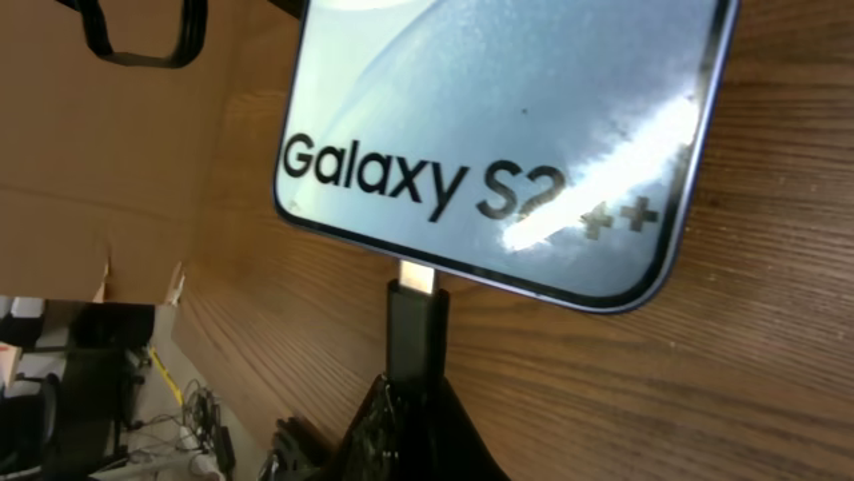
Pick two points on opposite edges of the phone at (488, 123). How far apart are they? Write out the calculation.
True size ≈ 7.0 cm
Endpoints: (291, 88), (698, 162)
Apparent size = √((698 - 291)² + (162 - 88)²) = 414 px
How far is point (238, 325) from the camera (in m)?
0.591
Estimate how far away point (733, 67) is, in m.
0.238
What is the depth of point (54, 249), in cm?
59.7
